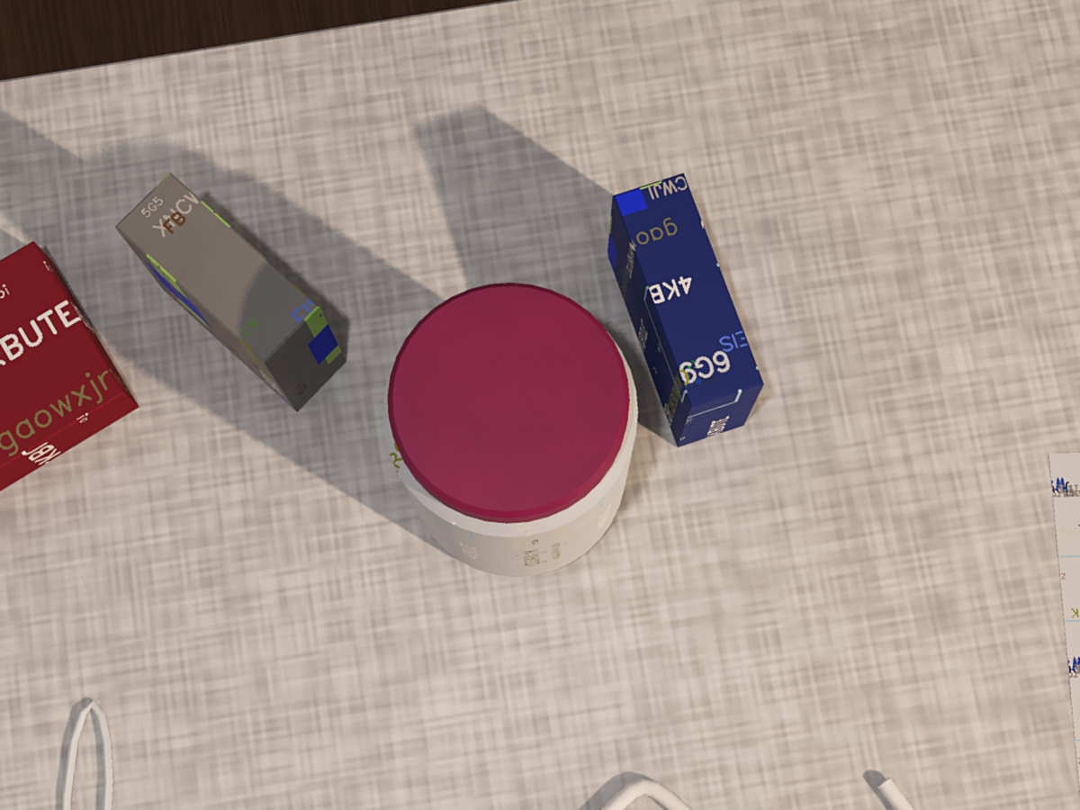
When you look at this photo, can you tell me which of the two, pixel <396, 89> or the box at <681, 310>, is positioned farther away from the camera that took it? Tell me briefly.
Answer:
Looks like pixel <396, 89>.
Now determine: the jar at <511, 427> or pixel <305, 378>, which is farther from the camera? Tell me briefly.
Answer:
Pixel <305, 378>, it's more distant.
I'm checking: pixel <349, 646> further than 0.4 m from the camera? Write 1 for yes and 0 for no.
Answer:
1
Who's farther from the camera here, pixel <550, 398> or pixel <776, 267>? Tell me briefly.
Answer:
The more distant is pixel <776, 267>.
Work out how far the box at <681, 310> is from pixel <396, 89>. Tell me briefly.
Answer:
Close to 0.184 m.
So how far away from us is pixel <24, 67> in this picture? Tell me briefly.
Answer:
About 1.697 m.
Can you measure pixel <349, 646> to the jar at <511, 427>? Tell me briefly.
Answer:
About 0.158 m.
